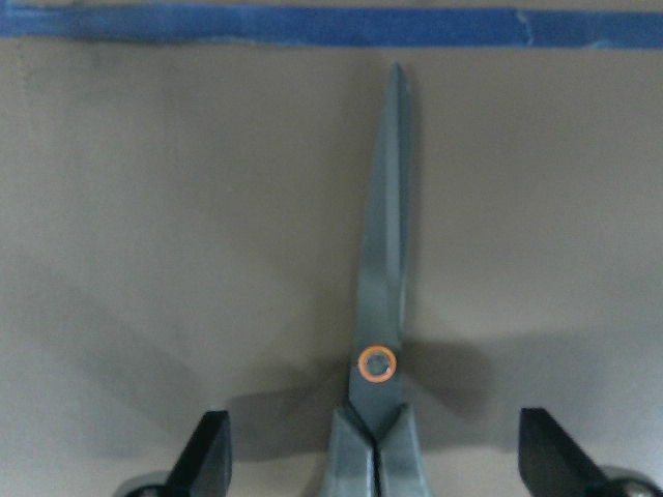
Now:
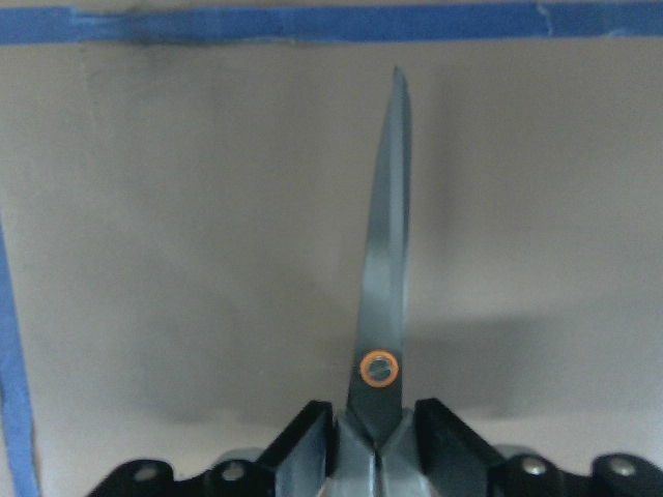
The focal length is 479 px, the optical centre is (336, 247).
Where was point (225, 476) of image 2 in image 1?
on the gripper
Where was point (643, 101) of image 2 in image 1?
[630, 120]
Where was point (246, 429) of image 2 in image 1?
out of view
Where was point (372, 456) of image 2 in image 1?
moved
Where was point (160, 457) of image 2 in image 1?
out of view
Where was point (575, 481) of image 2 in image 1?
on the gripper
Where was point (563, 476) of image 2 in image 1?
on the gripper
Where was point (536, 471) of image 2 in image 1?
on the gripper
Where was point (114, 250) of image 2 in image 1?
out of view
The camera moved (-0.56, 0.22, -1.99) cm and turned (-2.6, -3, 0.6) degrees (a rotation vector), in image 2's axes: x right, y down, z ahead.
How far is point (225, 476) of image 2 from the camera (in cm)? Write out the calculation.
Match in image 1: it moves with the camera, so can't triangulate
Depth: about 10.3 cm
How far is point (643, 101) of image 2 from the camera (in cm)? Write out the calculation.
Match in image 1: (630, 120)
Lens distortion: small
Without the rotation = (630, 120) rotated by (2.6, 3, -0.6) degrees = (669, 88)
Shift in x = 669 - 643 = 26 px
Pixels from centre = 669 - 336 = 333 px
Depth = (focal length * move right - pixels from centre * move ahead) / shift = (479 * (-0.56) - 333 * (-1.99)) / 26 = (-268.24 - (-662.67)) / 26 = 394.43 / 26 = 15.2 cm
